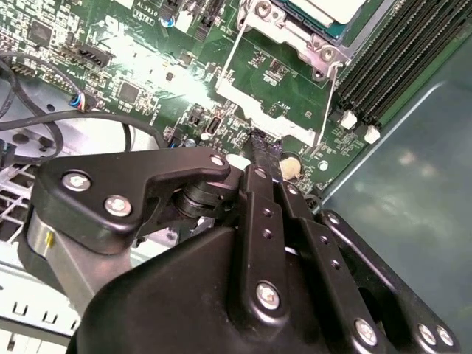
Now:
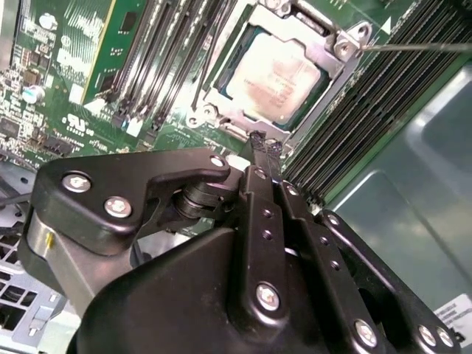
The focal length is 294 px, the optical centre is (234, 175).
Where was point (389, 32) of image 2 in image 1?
out of view
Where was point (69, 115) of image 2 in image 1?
[107, 17]
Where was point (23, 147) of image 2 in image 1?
[54, 59]
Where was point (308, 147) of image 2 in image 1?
[368, 55]
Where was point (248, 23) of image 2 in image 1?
out of view
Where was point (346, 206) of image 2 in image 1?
[404, 126]
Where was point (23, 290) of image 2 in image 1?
hidden
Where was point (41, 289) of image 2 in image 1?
hidden
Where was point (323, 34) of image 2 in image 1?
out of view
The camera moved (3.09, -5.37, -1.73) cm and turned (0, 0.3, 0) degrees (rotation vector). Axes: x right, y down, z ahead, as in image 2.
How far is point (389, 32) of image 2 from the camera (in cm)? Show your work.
In image 1: out of view, so can't triangulate
Depth by eye ≈ 15.7 cm
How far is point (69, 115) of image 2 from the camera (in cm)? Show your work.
In image 1: (107, 17)
Lens distortion: small
Without the rotation = (107, 17) rotated by (0, -0.3, 0) degrees = (105, 17)
Parallax in y = 17 − 115 = -98 px
Pixels from centre = 17 − 175 = -158 px
Depth = (focal length × move down − pixels from centre × move ahead) ÷ parallax = (294 × (-5.37) − (-158) × (-1.73)) ÷ (-98) = (-1578.78 − 273.34) ÷ (-98) = -1852.12 ÷ (-98) = 18.9 cm
